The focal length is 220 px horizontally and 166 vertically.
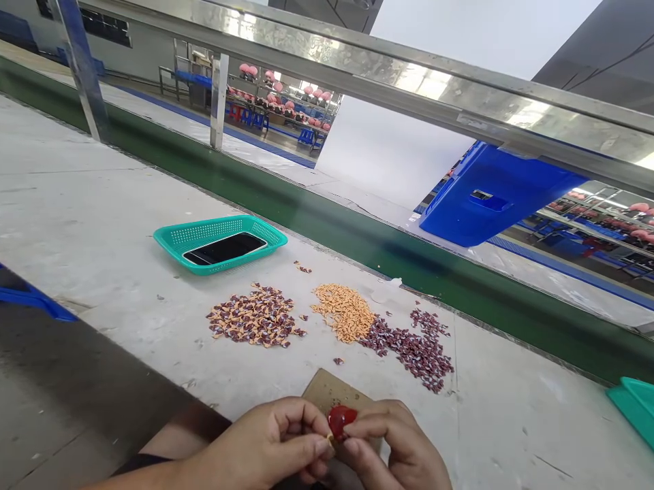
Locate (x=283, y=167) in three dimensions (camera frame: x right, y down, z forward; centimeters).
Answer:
(-23.0, -53.7, 113.3)

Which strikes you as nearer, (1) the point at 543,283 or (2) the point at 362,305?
(2) the point at 362,305

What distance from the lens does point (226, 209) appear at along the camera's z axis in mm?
601

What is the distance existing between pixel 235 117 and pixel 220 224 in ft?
19.864

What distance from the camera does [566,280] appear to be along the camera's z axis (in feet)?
3.485

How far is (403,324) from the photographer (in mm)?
440

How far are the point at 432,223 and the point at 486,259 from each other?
1.019ft

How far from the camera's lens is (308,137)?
16.545ft

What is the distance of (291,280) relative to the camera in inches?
17.60

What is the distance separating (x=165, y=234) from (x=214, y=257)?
481 mm

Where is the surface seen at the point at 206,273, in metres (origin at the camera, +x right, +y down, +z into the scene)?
(-0.214, 0.068, 0.387)

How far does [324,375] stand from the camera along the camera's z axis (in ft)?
1.017

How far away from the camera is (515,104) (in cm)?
30.8

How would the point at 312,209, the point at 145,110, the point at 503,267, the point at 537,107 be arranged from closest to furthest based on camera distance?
1. the point at 537,107
2. the point at 312,209
3. the point at 503,267
4. the point at 145,110

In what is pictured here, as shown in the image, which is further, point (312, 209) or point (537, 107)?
point (312, 209)

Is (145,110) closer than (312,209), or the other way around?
(312,209)

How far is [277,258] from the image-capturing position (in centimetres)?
49.0

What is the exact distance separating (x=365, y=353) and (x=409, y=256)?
45.2 centimetres

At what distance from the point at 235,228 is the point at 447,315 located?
0.565m

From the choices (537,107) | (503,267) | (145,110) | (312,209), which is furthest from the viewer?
(145,110)

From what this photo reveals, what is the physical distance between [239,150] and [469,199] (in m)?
1.157

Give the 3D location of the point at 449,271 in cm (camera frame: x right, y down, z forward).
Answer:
(40.9, 11.8, 72.3)

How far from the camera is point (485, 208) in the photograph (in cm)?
90.6
